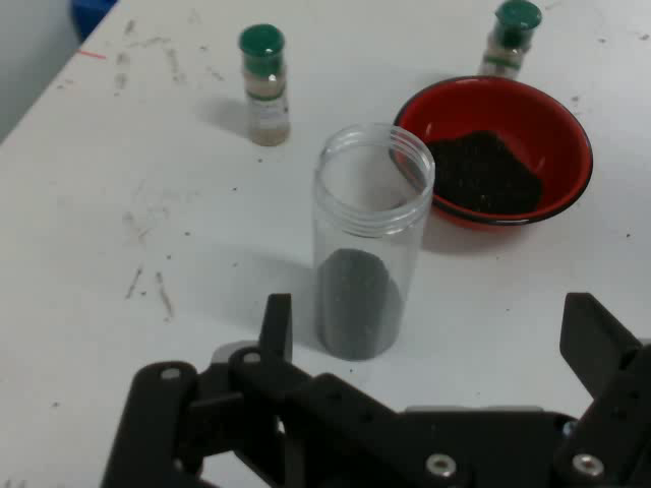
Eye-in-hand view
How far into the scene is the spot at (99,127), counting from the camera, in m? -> 0.566
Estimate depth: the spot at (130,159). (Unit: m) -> 0.545
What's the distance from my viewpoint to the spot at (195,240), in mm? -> 498
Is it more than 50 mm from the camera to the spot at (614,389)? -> yes
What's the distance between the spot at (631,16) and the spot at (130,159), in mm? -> 539
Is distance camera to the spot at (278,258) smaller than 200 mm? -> no
